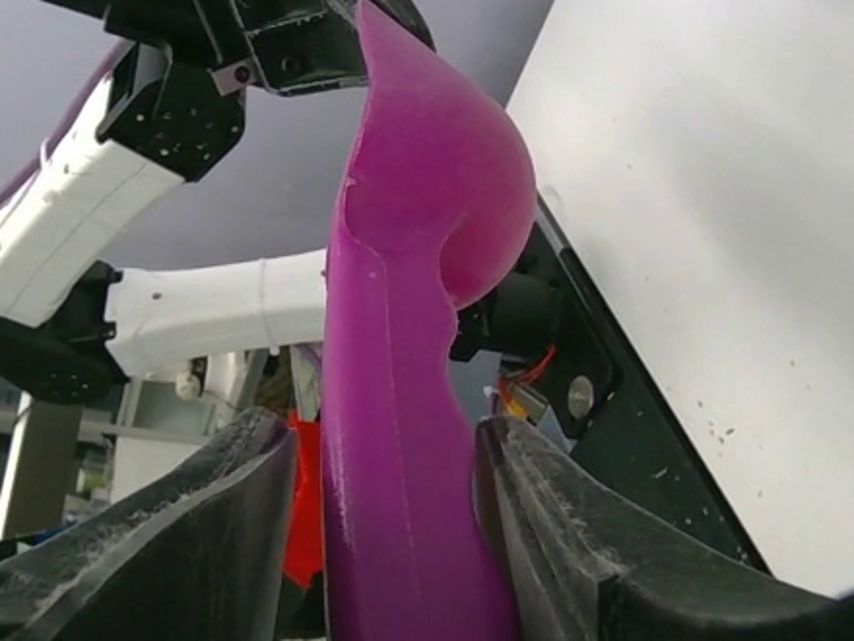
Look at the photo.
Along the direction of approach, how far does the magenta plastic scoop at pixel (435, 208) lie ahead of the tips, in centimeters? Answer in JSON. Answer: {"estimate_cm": 4.0}
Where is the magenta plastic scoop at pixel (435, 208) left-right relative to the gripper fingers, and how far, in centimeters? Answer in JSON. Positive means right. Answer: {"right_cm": 1.0}
